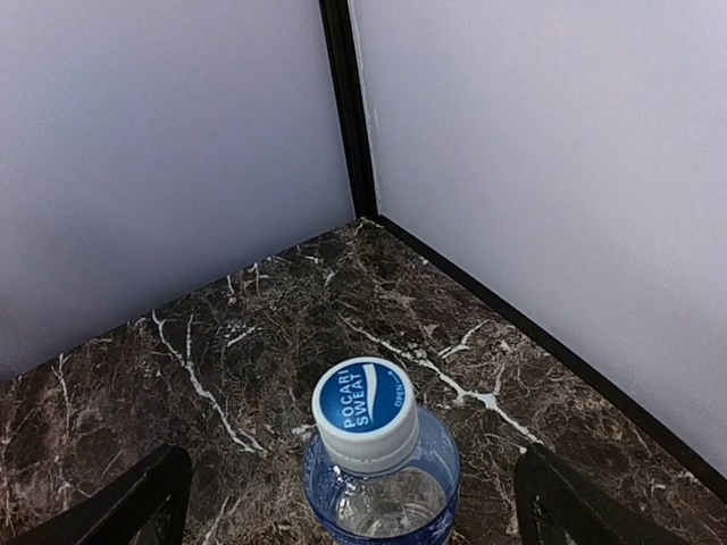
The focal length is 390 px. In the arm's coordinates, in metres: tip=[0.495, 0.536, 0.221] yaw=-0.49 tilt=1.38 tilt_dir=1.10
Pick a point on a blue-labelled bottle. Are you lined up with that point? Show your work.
Blue-labelled bottle: pixel (382, 457)
Going straight down, the gripper lands at: (368, 511)
Error right in the picture ≈ 0.007 m
Error up in the picture ≈ 0.008 m
Picture right, in the arm's axes = (cos(yaw), sin(yaw)) = (cos(-0.49), sin(-0.49)) = (0.882, -0.471)
Picture up, in the arm's axes = (-sin(yaw), cos(yaw)) = (0.471, 0.882)
Move = error right * picture right + error up * picture up = 0.007 * (0.882, -0.471) + 0.008 * (0.471, 0.882) = (0.010, 0.004) m
Target = tip + move = (0.495, 0.536) + (0.010, 0.004) = (0.505, 0.540) m
Length of the move = sqrt(0.010^2 + 0.004^2) = 0.011 m
Lined up (within 0.02 m)? 0.011 < 0.02, so yes
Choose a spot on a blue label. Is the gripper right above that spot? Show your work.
Blue label: pixel (361, 397)
Going straight down, the gripper lands at: (368, 511)
Error right in the picture ≈ 0.003 m
Error up in the picture ≈ 0.020 m
Picture right, in the arm's axes = (cos(yaw), sin(yaw)) = (cos(-0.49), sin(-0.49)) = (0.882, -0.471)
Picture up, in the arm's axes = (-sin(yaw), cos(yaw)) = (0.471, 0.882)
Move = error right * picture right + error up * picture up = 0.003 * (0.882, -0.471) + 0.020 * (0.471, 0.882) = (0.012, 0.016) m
Target = tip + move = (0.495, 0.536) + (0.012, 0.016) = (0.507, 0.552) m
Length of the move = sqrt(0.012^2 + 0.016^2) = 0.02000 m
Lined up (within 0.02 m)? 0.02000 >= 0.02, so no
